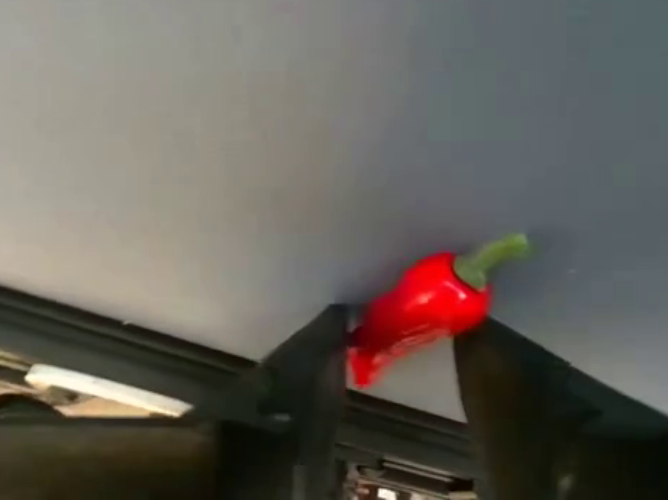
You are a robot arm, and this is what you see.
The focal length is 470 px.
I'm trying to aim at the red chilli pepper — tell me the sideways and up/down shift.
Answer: Right 0.1 in / up 0.4 in.
